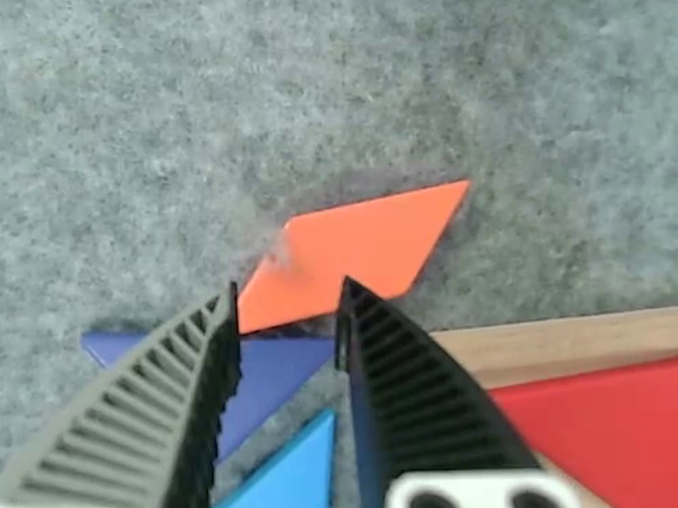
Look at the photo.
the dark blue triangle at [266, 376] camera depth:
15.4 cm
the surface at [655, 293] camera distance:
18.2 cm
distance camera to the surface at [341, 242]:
15.7 cm
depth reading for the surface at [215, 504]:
16.4 cm
